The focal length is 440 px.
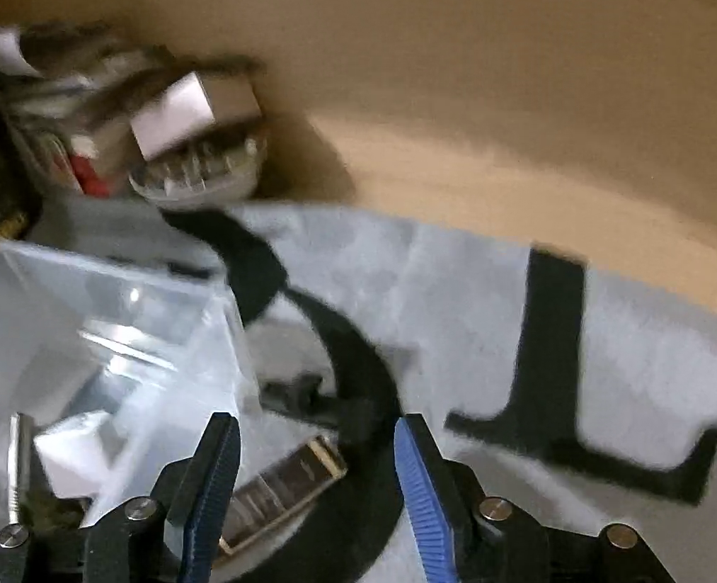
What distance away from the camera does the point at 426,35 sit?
0.848 ft

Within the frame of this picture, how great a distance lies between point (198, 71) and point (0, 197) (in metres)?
0.174

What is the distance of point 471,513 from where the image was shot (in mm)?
77

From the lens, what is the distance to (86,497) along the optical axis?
15.1 cm

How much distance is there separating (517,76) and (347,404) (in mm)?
238

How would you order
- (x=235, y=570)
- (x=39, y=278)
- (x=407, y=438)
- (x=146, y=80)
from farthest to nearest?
(x=146, y=80), (x=39, y=278), (x=235, y=570), (x=407, y=438)

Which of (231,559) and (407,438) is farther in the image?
(231,559)

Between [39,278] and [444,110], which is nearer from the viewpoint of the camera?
[39,278]

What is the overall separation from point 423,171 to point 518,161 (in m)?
0.076

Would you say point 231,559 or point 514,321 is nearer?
point 231,559

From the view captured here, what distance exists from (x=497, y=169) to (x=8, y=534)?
0.341 metres

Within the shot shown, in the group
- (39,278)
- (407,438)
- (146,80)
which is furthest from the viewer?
(146,80)

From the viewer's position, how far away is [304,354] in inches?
9.30

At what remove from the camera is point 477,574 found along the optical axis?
0.064m

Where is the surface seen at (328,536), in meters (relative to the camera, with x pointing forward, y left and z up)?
(0.170, 0.011, -0.107)

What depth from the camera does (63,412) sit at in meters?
0.202

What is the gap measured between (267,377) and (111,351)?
9.7 centimetres

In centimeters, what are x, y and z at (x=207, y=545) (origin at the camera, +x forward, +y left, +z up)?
(7.1, 2.9, -4.9)

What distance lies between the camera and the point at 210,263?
28.4cm

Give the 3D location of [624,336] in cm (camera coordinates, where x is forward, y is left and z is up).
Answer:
(23.6, -16.7, -2.5)

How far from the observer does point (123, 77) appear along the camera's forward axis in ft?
0.847

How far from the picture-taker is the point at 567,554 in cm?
6.7

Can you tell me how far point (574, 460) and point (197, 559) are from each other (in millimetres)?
194
